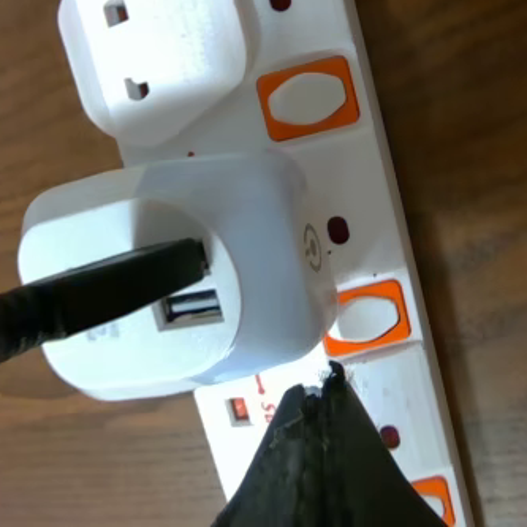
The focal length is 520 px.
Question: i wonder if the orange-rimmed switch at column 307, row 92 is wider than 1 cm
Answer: yep

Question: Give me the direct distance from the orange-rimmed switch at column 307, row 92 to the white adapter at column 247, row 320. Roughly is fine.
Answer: About 6 cm, straight-line.

